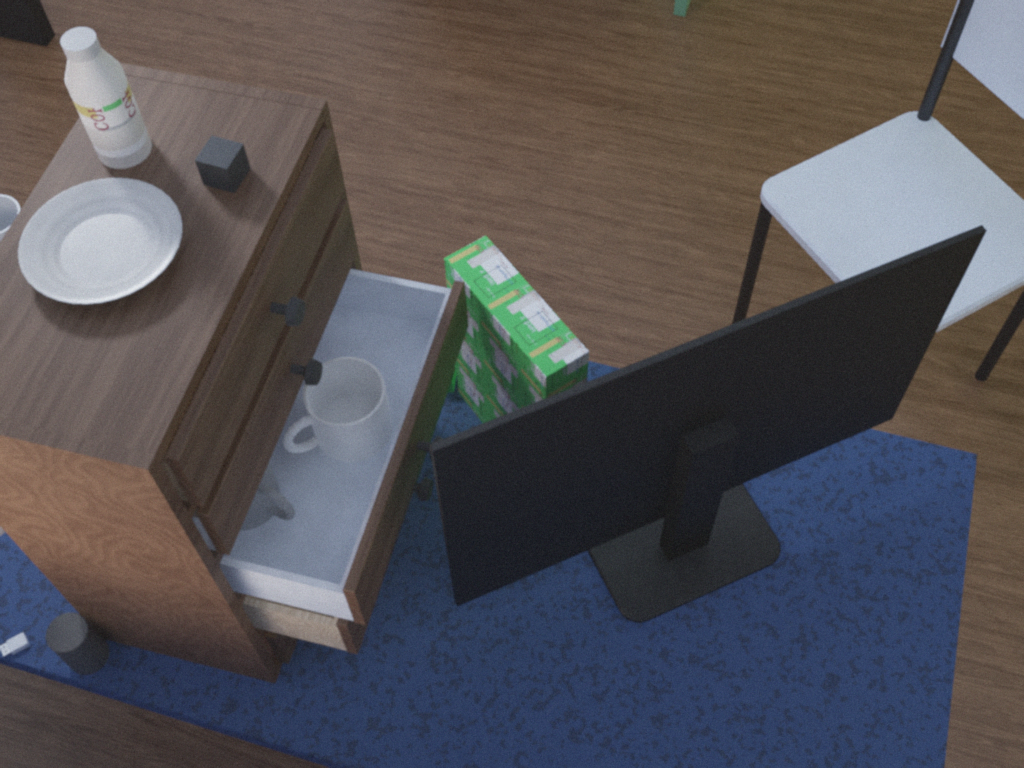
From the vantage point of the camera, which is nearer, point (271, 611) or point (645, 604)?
point (271, 611)

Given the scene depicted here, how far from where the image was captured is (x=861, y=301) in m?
1.146

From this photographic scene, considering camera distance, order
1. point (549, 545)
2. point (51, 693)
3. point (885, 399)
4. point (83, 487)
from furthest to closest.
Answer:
point (51, 693), point (885, 399), point (549, 545), point (83, 487)

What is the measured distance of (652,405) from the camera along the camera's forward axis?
1.130 m

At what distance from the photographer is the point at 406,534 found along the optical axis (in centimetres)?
146.4

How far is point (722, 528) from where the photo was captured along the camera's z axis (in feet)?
4.754

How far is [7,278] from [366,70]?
2.216 meters

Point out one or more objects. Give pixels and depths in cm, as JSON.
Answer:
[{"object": "mug", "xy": [343, 404], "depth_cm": 130.2}, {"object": "cylinder", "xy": [77, 643], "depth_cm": 131.2}]

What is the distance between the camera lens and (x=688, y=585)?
1.410 m

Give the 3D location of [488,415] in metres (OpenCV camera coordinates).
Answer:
(-0.030, 0.041, 1.505)

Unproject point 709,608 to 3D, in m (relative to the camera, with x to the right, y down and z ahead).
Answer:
(0.238, 0.271, 1.404)

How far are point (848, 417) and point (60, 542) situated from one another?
34.60 inches

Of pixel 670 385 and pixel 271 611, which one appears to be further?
pixel 271 611

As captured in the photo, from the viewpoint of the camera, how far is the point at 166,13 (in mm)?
3249

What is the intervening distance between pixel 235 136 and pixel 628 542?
680 millimetres

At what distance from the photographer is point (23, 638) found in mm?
1391

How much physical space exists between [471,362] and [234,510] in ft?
1.445

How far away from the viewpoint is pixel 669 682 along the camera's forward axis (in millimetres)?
1356
